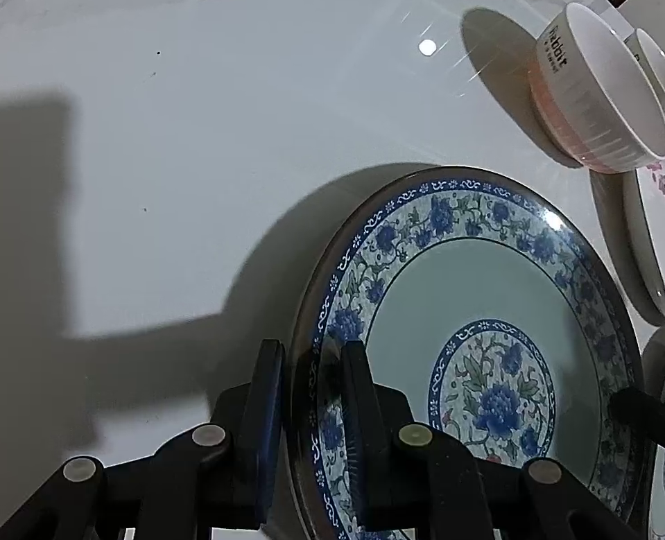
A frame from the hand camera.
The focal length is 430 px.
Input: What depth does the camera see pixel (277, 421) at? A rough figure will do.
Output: 0.09 meters
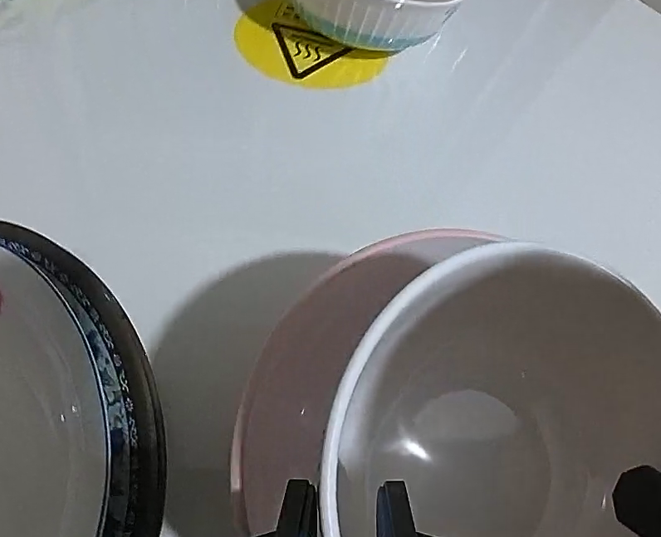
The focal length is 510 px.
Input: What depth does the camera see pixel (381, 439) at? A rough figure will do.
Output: 0.15 meters
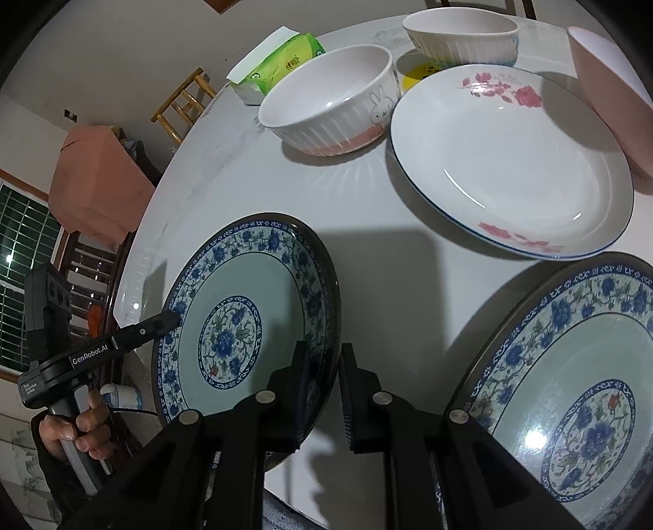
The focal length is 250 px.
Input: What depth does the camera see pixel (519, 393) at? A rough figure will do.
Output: 0.08 meters
